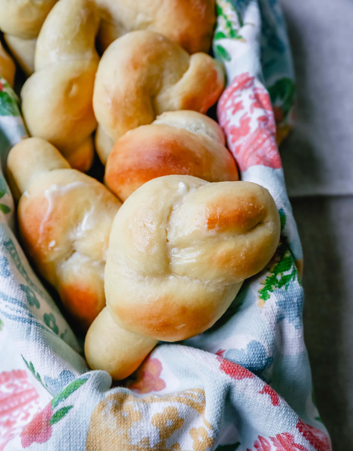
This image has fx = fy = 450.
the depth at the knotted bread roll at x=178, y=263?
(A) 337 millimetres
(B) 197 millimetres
(B) 197 millimetres
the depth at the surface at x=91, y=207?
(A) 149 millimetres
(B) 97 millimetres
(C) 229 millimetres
(C) 229 millimetres
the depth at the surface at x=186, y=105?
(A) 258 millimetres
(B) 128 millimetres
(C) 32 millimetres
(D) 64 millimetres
(A) 258 millimetres
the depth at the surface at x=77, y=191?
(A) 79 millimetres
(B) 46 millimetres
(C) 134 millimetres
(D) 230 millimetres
(D) 230 millimetres
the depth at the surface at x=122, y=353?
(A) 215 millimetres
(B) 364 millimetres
(A) 215 millimetres
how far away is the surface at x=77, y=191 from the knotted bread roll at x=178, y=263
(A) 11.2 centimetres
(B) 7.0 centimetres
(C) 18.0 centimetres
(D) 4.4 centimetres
(B) 7.0 centimetres
